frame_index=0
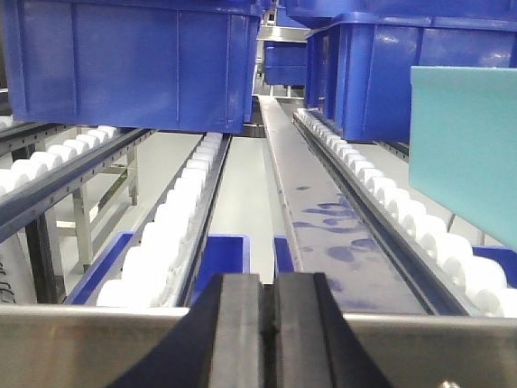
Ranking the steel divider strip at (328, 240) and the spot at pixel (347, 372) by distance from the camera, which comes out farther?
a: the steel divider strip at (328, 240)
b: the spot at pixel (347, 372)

a

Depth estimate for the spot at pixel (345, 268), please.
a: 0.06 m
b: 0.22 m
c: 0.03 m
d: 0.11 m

b

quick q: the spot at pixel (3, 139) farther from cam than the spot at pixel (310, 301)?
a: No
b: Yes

b

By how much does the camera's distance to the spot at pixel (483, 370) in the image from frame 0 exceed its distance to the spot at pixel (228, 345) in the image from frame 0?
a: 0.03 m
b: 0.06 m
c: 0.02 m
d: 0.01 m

b

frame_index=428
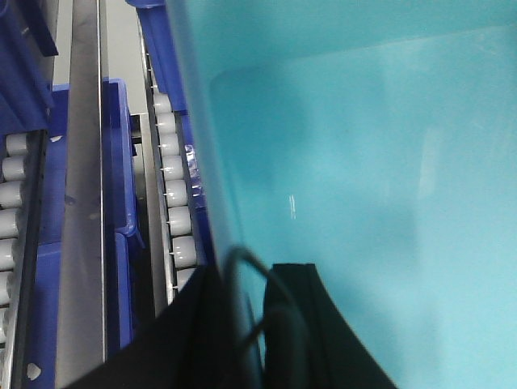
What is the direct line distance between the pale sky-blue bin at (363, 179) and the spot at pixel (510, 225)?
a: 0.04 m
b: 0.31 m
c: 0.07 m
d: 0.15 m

c

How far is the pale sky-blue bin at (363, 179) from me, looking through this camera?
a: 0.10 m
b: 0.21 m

b

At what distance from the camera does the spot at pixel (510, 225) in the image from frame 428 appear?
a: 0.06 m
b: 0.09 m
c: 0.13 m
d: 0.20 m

d

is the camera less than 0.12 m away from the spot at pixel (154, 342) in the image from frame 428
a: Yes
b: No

a

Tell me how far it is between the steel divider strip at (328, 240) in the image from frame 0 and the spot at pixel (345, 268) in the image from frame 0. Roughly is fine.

0.03 m

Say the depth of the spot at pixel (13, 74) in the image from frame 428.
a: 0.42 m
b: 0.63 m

a

